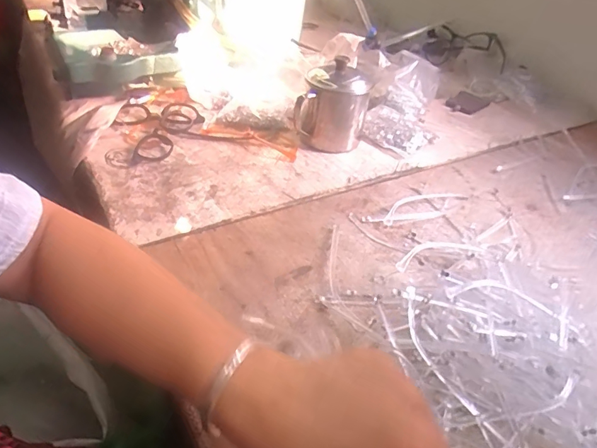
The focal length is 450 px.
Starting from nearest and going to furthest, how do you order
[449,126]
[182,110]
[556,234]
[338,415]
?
1. [338,415]
2. [556,234]
3. [182,110]
4. [449,126]

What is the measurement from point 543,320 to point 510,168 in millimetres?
394

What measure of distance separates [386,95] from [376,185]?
253mm

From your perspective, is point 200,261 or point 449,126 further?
point 449,126

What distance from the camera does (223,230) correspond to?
0.521 m

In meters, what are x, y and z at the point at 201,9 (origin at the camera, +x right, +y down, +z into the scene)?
(-0.164, -0.362, 0.752)

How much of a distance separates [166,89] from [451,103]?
0.551 metres

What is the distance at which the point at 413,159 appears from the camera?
2.356 feet

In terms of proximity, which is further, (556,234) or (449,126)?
(449,126)

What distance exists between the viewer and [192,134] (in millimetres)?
679

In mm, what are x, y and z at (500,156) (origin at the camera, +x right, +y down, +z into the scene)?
(327, -110, 769)

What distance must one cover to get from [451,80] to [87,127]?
0.729m

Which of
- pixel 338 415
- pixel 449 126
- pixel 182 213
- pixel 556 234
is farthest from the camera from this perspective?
pixel 449 126

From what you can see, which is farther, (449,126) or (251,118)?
(449,126)

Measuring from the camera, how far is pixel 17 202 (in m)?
0.290

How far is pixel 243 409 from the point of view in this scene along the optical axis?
0.820 feet

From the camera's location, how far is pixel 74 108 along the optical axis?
0.691 metres

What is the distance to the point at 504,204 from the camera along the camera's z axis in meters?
0.649

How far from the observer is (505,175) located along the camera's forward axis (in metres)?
0.723

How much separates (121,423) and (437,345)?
56.5 centimetres

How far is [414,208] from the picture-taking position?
612mm

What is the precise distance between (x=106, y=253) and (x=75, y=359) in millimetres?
490

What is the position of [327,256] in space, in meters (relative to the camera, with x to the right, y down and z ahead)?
(0.032, 0.037, 0.516)
